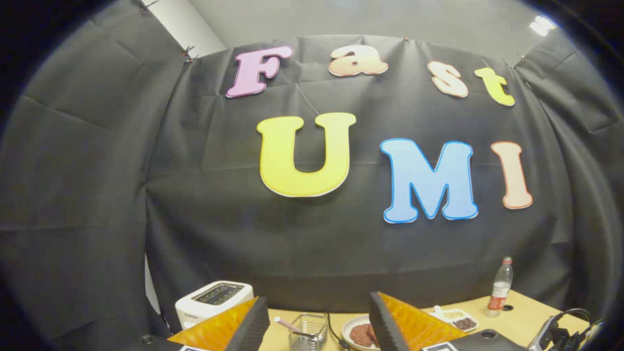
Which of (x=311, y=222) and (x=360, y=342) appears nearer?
(x=360, y=342)

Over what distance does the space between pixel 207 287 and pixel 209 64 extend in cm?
121.4

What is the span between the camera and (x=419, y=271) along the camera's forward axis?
61.1 centimetres

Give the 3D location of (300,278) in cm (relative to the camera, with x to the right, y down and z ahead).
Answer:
(-4.2, 39.3, 66.0)

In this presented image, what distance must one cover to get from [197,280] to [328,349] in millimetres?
589

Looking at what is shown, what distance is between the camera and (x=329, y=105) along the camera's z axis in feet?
2.628

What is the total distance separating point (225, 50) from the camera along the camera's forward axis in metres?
1.032

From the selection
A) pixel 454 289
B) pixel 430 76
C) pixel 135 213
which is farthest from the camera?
pixel 430 76

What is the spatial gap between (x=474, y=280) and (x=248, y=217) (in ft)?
2.915

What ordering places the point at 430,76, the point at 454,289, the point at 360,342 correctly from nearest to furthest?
1. the point at 360,342
2. the point at 454,289
3. the point at 430,76

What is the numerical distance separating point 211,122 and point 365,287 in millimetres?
937

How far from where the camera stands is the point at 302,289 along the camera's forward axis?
65.1 centimetres

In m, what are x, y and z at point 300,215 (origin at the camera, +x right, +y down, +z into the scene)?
(-0.040, 0.148, 0.709)

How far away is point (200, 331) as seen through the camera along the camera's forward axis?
77mm

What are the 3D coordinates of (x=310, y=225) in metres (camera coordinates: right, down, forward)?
(-0.006, 0.185, 0.699)

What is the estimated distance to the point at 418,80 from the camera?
79.4 cm

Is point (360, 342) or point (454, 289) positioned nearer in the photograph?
point (360, 342)

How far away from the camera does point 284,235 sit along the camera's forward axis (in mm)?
698

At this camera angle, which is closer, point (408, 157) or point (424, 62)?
point (408, 157)

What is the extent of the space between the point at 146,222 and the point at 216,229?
1.181ft

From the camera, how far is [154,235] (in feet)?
2.373

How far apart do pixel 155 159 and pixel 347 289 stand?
100.2cm

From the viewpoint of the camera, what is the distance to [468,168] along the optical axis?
67.5cm
